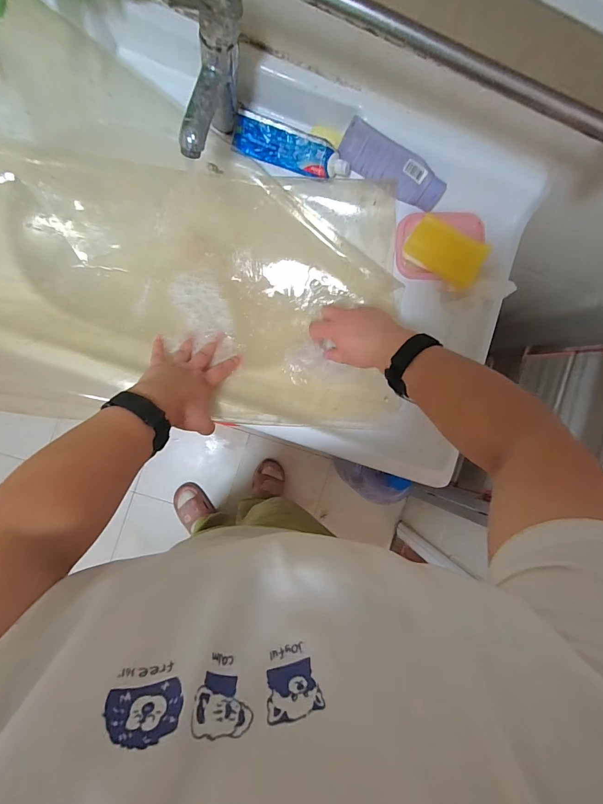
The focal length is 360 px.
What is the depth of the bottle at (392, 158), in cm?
51.5
